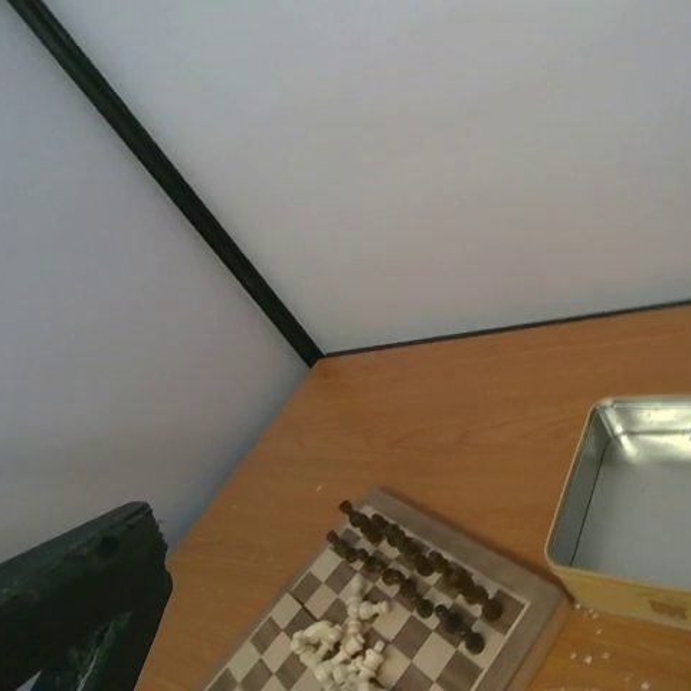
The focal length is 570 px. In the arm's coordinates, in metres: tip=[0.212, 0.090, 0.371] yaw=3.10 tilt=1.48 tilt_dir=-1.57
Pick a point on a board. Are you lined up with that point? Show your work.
Board: at (426, 658)
Going straight down, the gripper lands: below the image
Error right in the image ≈ -0.194 m
Error up in the image ≈ 0.180 m
Image right, in the arm's axes = (cos(yaw), sin(yaw)) = (cos(3.10), sin(3.10)) = (-0.999, 0.042)
Image up, in the arm's axes = (-sin(yaw), cos(yaw)) = (-0.042, -0.999)
Move = error right * image right + error up * image up = -0.194 * (-0.999, 0.042) + 0.180 * (-0.042, -0.999) = (0.186, -0.188) m
Target = tip + move = (0.212, 0.090) + (0.186, -0.188) = (0.398, -0.098) m
Length of the move = sqrt(0.186^2 + (-0.188)^2) = 0.264 m
Lined up (within 0.02 m)? 0.264 >= 0.02, so no
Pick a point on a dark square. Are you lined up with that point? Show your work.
Dark square: at (413, 632)
Going straight down, the gripper lands: below the image
Error right in the image ≈ -0.207 m
Error up in the image ≈ 0.206 m
Image right, in the arm's axes = (cos(yaw), sin(yaw)) = (cos(3.10), sin(3.10)) = (-0.999, 0.042)
Image up, in the arm's axes = (-sin(yaw), cos(yaw)) = (-0.042, -0.999)
Move = error right * image right + error up * image up = -0.207 * (-0.999, 0.042) + 0.206 * (-0.042, -0.999) = (0.198, -0.214) m
Target = tip + move = (0.212, 0.090) + (0.198, -0.214) = (0.410, -0.124) m
Length of the move = sqrt(0.198^2 + (-0.214)^2) = 0.292 m
Lined up (within 0.02 m)? 0.292 >= 0.02, so no
